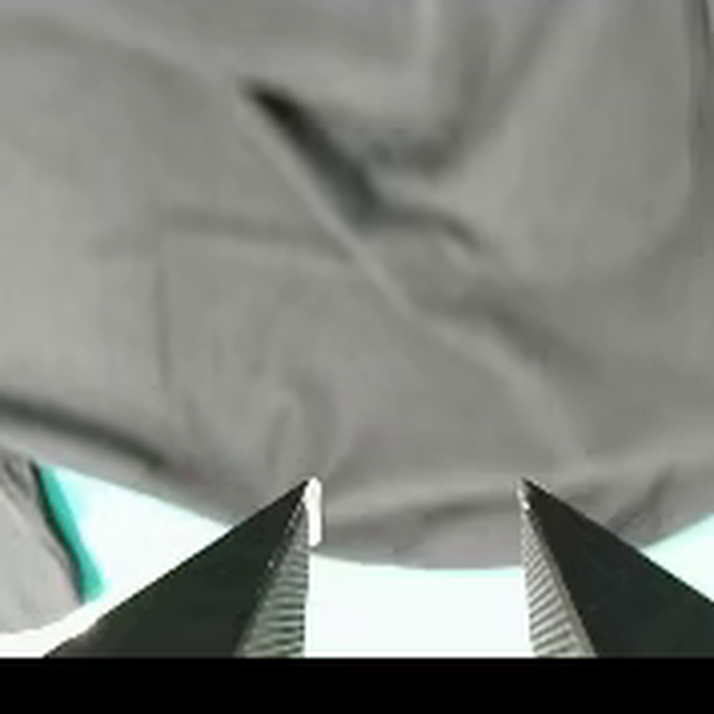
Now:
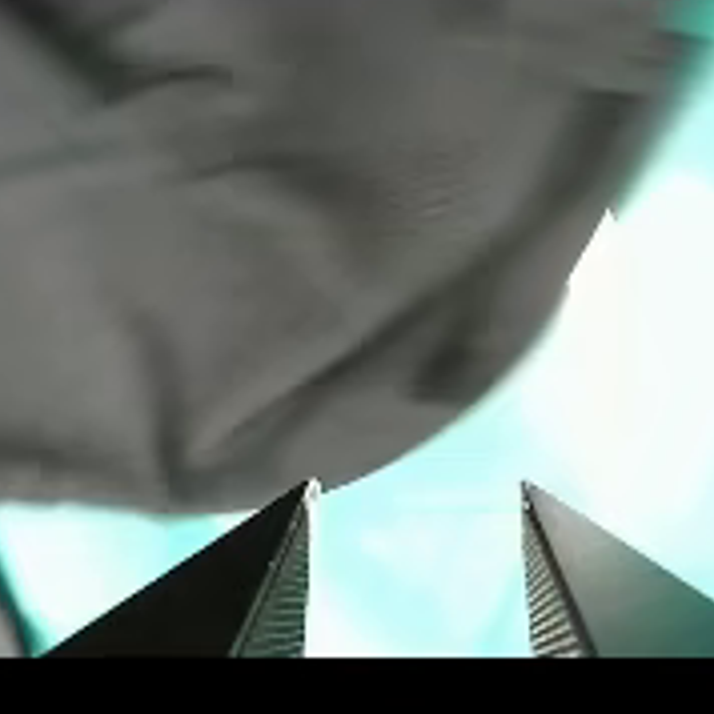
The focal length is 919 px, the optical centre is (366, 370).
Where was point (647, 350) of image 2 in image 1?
out of view
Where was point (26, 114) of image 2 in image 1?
[281, 186]
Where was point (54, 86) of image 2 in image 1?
[321, 174]
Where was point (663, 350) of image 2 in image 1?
out of view
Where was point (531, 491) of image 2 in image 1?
on the gripper
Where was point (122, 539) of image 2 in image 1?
hidden
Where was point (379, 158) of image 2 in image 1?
[613, 340]
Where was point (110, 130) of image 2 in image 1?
[361, 227]
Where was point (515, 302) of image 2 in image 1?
[687, 488]
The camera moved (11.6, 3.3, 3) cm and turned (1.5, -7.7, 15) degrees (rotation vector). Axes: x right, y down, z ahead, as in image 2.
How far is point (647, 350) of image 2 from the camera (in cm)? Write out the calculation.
In image 1: out of view, so can't triangulate
Estimated depth ≈ 26.0 cm
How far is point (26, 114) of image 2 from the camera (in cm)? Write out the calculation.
In image 1: (281, 186)
Lens distortion: small
Corrected for the turn = (281, 186) rotated by (-1.5, 7.7, -15) degrees = (362, 224)
Parallax in x = 362 - 26 = 336 px
Pixels from centre = 362 - 366 = -4 px
Depth = (focal length * move right - pixels from centre * move ahead) / parallax = (919 * 11.6 - (-4) * 3) / 336 = (10660.4 - (-12)) / 336 = 10672.4 / 336 = 31.8 cm
